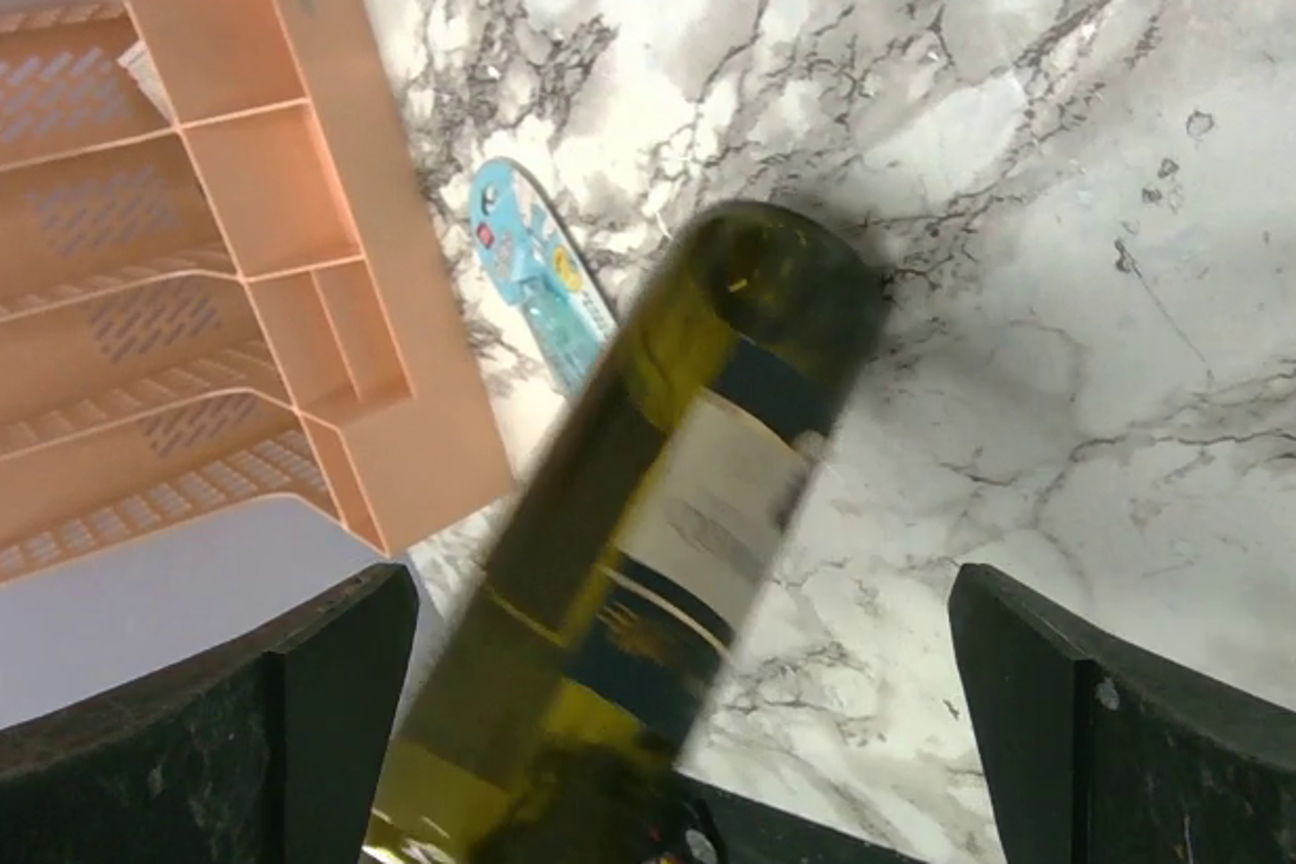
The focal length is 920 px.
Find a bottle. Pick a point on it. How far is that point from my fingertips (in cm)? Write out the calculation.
Where the fingertips would meet: at (686, 584), depth ~ 14.9 cm
Bottle: at (537, 745), depth ~ 21.3 cm
Forward = object depth - fingertip depth = 21.3 - 14.9 = 6.4 cm
Right of the fingertips ~ -3.7 cm
Down from the fingertips ~ 4.6 cm
Total distance = sqrt(forward**2 + right**2 + down**2) = sqrt(6.4**2 + (-3.7)**2 + 4.6**2) = 8.7 cm
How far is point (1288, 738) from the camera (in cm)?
7.8
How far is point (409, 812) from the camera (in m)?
0.211
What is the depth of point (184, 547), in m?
0.747
